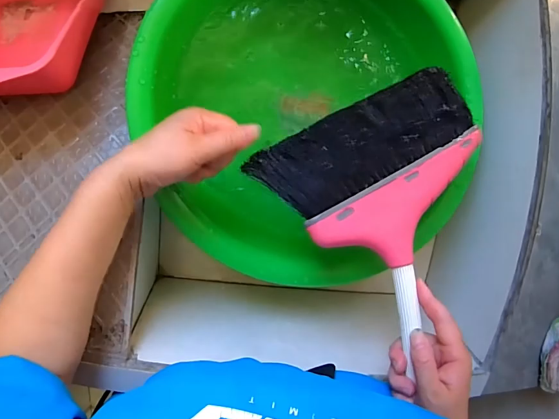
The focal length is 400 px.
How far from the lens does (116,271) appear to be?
349 mm

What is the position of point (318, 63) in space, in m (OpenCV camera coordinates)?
(0.052, -0.169, 0.442)

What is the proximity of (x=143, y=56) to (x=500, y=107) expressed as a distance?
0.417 meters

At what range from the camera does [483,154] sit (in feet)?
1.485

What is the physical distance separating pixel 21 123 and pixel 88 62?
10.7 cm

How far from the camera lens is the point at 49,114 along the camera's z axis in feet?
1.250

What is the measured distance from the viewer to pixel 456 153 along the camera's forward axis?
0.332 metres

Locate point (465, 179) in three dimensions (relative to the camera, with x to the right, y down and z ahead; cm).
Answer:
(21.5, -3.6, 41.8)

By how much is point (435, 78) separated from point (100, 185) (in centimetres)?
31.9

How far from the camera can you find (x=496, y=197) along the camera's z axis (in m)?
0.429

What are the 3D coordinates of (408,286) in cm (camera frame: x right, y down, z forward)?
(11.3, 6.4, 32.6)

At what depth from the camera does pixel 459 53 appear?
37.9cm

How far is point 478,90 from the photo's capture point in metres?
0.394

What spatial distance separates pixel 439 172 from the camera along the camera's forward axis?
1.080 ft

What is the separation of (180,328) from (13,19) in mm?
435

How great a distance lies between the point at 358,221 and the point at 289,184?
6.5cm

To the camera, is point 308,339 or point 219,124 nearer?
point 219,124

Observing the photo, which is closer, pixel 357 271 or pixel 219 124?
pixel 219 124

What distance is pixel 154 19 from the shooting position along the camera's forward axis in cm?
33.5

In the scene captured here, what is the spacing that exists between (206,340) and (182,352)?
3.6 centimetres
